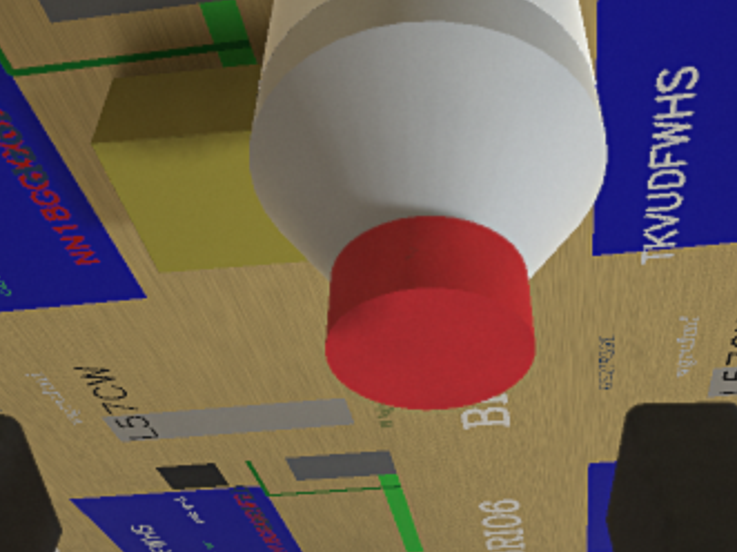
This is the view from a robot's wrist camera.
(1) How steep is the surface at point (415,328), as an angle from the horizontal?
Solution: 0 degrees.
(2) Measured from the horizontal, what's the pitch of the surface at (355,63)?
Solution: 55 degrees.
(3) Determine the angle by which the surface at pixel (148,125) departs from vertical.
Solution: 0 degrees.
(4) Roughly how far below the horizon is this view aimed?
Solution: 40 degrees.
